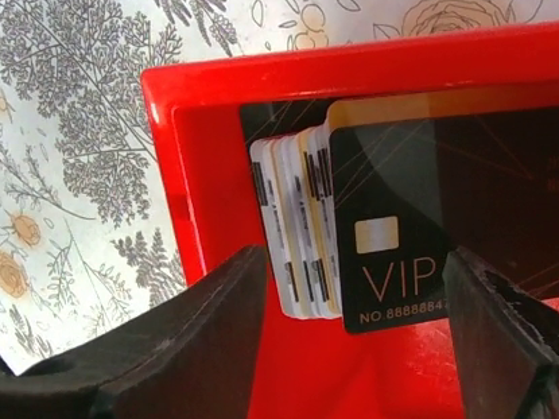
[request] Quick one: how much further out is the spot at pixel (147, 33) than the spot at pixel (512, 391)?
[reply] 16 cm
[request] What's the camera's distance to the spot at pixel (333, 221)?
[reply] 15 cm
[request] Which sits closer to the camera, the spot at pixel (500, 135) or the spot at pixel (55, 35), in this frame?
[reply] The spot at pixel (500, 135)
